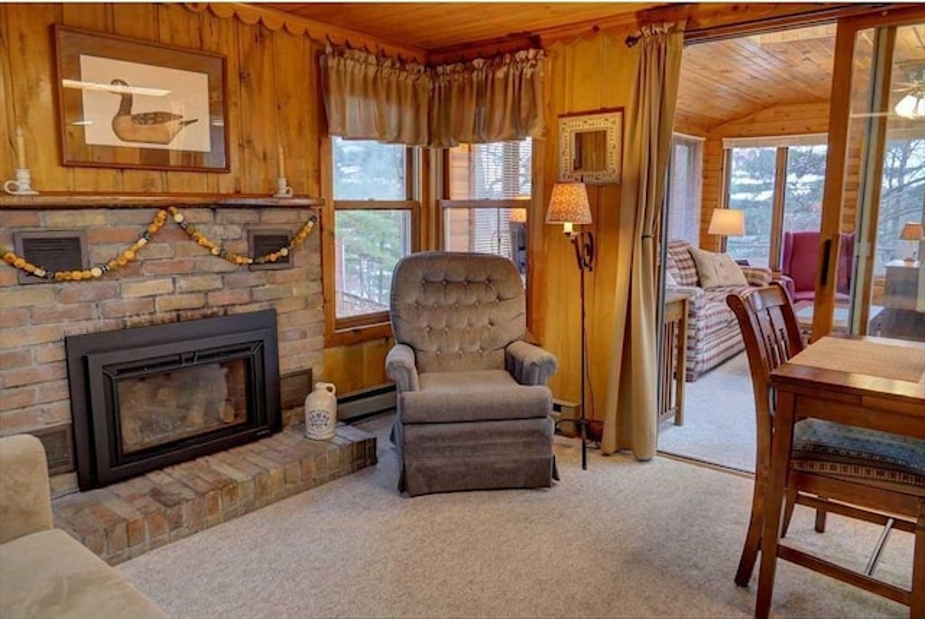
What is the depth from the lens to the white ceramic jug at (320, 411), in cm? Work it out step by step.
Opposite edges: (320, 381), (320, 440)
Real size parallel to the image plane ≈ 29.8 cm
Apparent size = 440 - 381 = 59 px
Focal length ≈ 660 px
Distance from the camera = focal length * real size / apparent size = 660 * 29.8 / 59 = 333.4 cm
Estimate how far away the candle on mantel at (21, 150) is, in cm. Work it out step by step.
Opposite edges: (18, 126), (22, 169)
Real size parallel to the image plane ≈ 16.6 cm
Apparent size = sqrt((22 - 18)^2 + (169 - 126)^2) = 43 px
Distance from the camera = focal length * real size / apparent size = 660 * 16.6 / 43 = 254.8 cm
